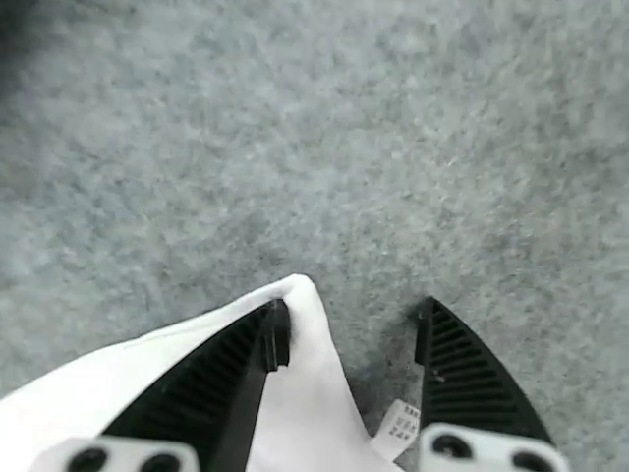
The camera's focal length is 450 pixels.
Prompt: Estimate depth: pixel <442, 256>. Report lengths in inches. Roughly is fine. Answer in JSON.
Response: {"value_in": 5}

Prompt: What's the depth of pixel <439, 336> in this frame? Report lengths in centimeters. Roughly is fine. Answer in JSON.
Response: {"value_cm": 10}

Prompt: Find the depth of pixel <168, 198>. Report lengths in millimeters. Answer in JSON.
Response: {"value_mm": 108}

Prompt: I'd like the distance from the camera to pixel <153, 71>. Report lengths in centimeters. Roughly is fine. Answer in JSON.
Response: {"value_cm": 10}

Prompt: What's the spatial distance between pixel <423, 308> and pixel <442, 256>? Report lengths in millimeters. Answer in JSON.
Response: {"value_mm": 15}

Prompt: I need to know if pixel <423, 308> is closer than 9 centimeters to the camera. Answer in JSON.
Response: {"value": false}

